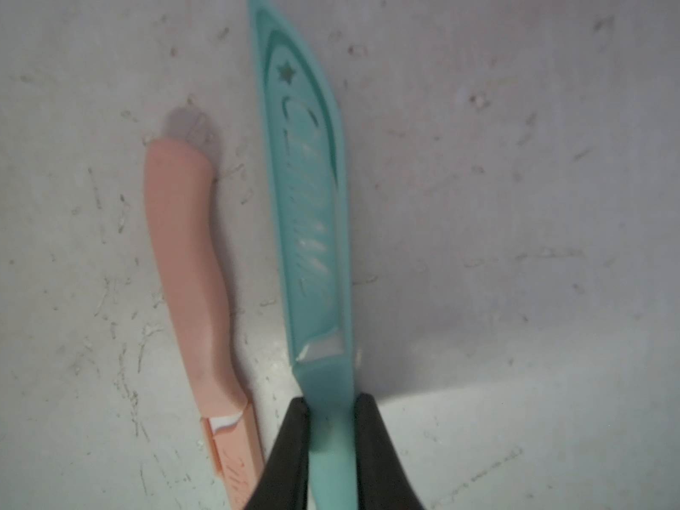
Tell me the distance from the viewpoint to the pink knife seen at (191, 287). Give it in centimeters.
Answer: 8.5 centimeters
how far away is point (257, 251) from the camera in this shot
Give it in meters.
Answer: 0.086 meters
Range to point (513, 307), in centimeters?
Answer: 8.3 centimeters
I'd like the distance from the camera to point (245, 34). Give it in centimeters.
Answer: 6.7 centimeters
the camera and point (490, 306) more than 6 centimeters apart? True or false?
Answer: true
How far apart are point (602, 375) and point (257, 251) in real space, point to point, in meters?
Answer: 0.107 meters
